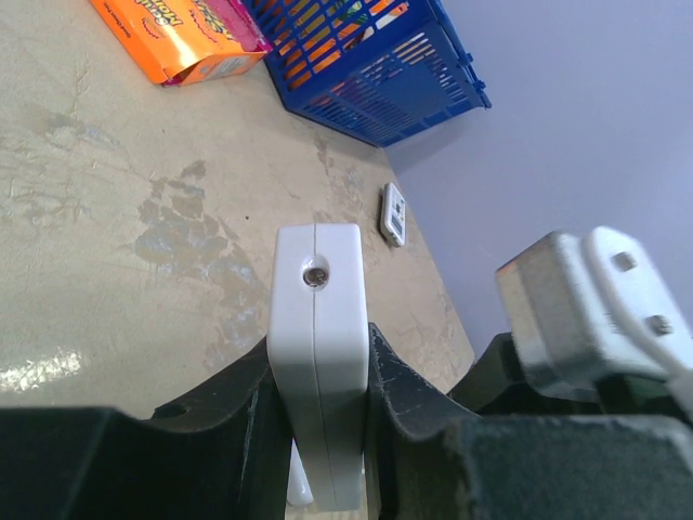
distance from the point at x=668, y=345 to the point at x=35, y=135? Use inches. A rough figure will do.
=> About 12 inches.
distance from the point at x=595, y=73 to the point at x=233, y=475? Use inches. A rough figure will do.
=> About 33 inches.
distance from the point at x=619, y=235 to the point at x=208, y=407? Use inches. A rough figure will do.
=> About 5 inches.
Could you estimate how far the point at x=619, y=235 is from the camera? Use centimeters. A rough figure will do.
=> Approximately 12 centimeters.
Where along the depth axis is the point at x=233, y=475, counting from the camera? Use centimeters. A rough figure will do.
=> Close to 6 centimeters.
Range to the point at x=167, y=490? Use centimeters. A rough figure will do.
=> Roughly 5 centimeters.
